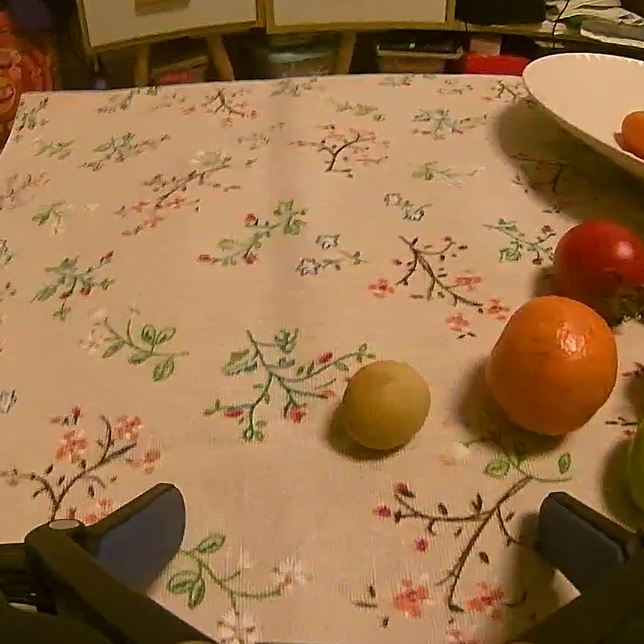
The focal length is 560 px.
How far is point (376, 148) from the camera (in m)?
0.29
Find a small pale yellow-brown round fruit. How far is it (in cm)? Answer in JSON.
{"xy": [384, 405], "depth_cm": 15.6}
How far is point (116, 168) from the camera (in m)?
0.28
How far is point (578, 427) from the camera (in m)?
0.16
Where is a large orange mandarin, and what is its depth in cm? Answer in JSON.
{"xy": [552, 366], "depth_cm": 14.8}
